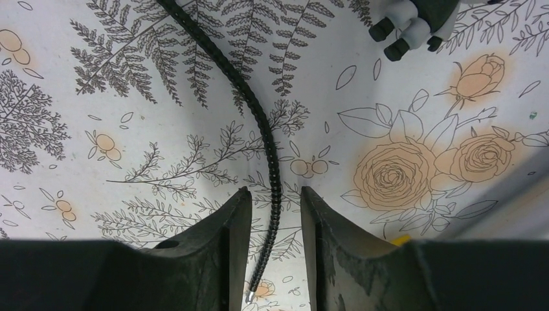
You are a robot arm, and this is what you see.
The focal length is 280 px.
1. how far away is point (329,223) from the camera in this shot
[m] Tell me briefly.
The z-distance from the camera to point (329,223) is 0.09 meters.
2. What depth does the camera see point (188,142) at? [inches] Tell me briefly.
From where the picture was taken, point (188,142) is about 6 inches away.
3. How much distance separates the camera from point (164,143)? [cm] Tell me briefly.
Point (164,143) sits 15 centimeters from the camera.
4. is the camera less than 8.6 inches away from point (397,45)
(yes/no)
Yes
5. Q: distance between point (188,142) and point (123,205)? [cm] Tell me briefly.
Measured in 3D, the distance from point (188,142) to point (123,205) is 6 centimeters.
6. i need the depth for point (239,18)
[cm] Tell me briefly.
Seen from the camera, point (239,18) lies at a depth of 12 centimeters.
